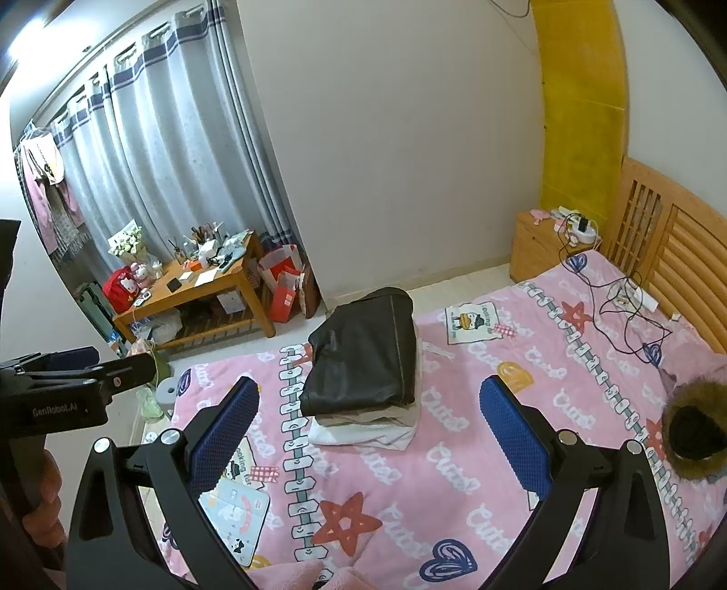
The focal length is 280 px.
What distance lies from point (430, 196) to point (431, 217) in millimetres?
129

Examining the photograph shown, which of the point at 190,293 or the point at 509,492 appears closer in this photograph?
the point at 509,492

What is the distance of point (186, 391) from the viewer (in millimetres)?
824

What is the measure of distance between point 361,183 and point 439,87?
65.3 centimetres

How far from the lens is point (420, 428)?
2.145 ft

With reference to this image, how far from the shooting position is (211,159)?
4.600 ft

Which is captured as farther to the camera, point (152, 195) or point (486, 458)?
point (152, 195)

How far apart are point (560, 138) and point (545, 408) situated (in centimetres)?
146.2

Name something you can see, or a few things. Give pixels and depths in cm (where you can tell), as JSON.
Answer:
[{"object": "fur-trimmed hood", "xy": [695, 431]}, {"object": "folded black leather jacket", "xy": [364, 354], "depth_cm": 64.8}]

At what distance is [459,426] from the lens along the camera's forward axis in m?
0.634

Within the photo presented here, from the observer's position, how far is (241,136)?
135.2cm

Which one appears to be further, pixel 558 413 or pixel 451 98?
pixel 451 98

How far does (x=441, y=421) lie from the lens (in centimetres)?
65.4

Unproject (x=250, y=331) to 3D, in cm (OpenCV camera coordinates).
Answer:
(-76.1, 20.5, 173.8)

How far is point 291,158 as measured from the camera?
1.152 metres

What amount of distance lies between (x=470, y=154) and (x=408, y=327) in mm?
1136

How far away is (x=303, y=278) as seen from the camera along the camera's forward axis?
161.4cm

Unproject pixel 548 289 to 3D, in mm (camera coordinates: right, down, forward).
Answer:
(708, -42, 910)
